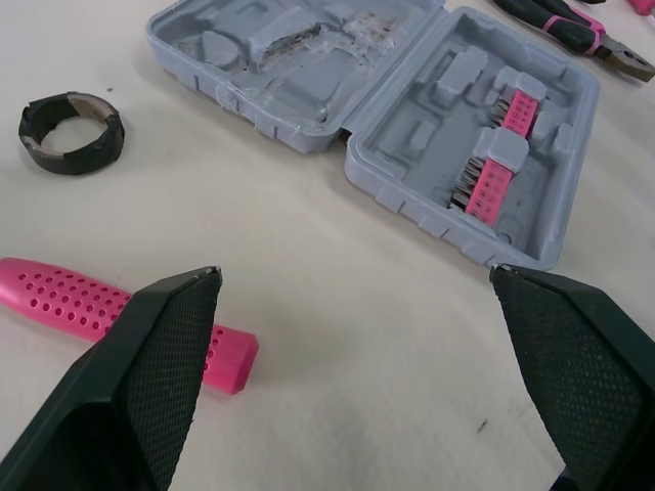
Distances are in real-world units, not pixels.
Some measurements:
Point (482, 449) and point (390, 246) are 4 inches apart.
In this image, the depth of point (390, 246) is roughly 8 inches.
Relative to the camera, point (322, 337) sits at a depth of 7 inches.
